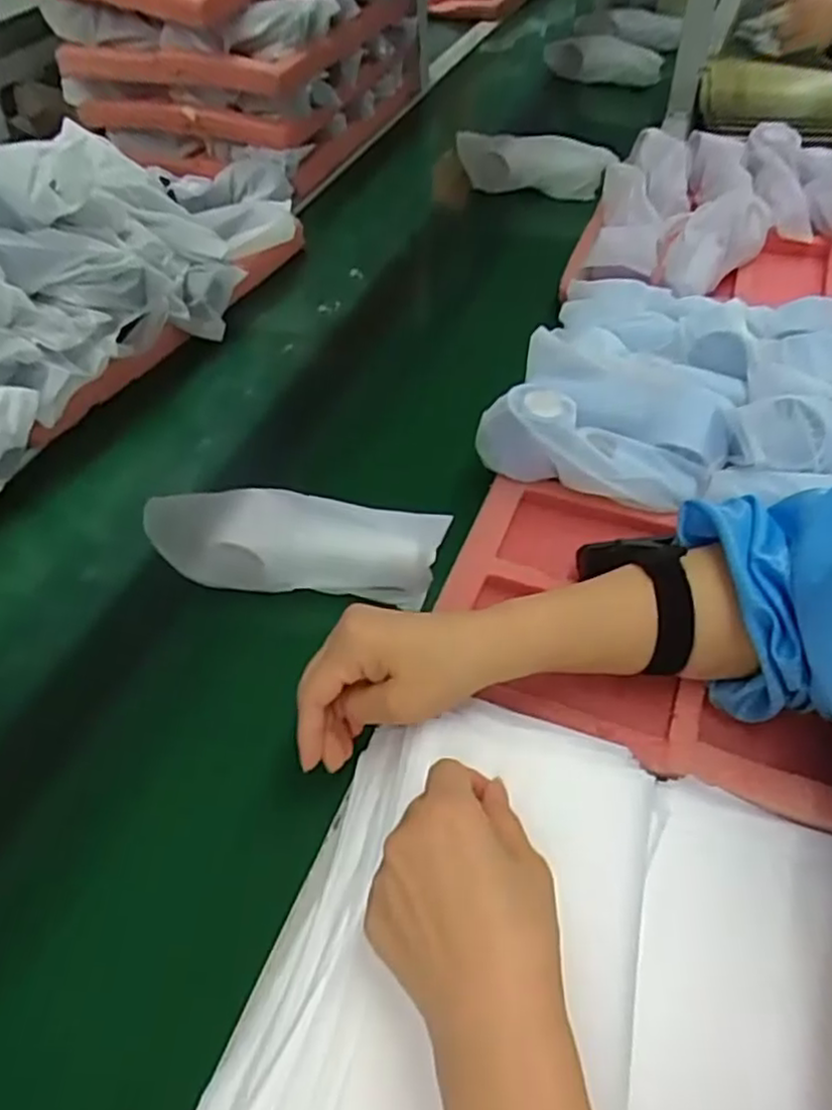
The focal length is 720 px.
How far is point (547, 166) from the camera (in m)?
0.940
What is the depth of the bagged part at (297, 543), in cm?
52.6
